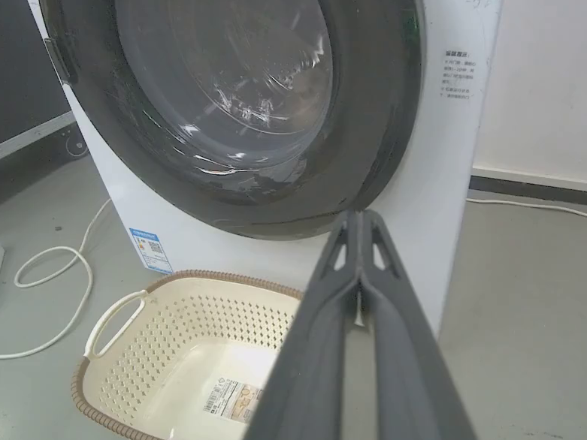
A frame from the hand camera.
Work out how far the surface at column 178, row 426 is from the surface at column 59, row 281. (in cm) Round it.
about 49cm

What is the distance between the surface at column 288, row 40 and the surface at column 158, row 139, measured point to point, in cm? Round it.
about 24cm

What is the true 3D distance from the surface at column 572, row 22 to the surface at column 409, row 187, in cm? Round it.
about 60cm

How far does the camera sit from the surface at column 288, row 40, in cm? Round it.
about 42cm

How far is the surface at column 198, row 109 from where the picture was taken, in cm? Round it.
about 57cm

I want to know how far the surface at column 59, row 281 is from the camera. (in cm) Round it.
about 89cm

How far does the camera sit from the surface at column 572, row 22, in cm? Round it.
about 65cm

